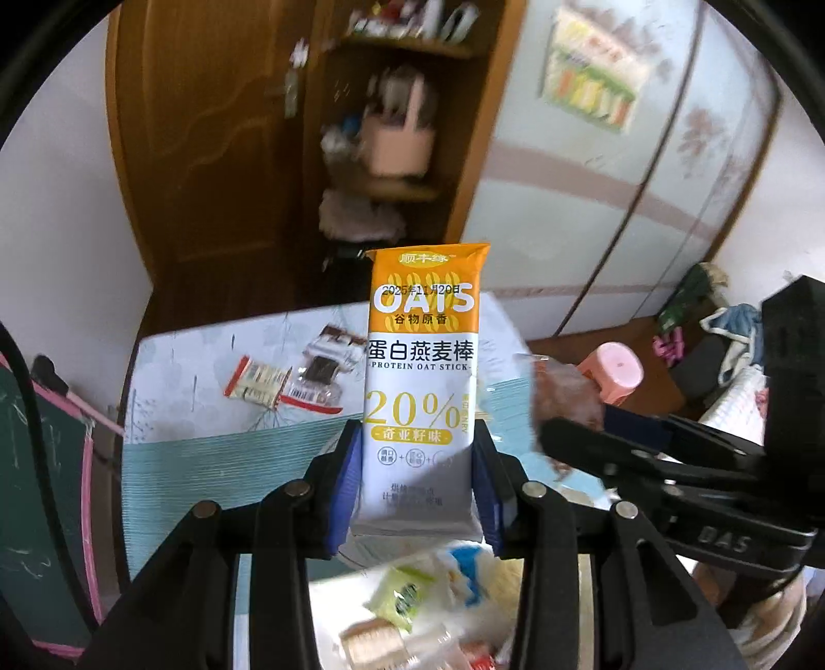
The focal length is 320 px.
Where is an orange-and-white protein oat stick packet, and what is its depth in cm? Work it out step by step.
Pixel: (422, 347)
Edge pixels: (365, 386), (475, 391)
Span in the image = sqrt((475 - 365)**2 + (391 - 386)**2) = 110 px
Physical span ~ 4.0 cm
Depth = focal length * physical span / span in the image = 320 * 4.0 / 110 = 11.6 cm
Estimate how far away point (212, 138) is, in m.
0.863
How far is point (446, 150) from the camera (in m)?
0.728
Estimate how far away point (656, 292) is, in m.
1.600
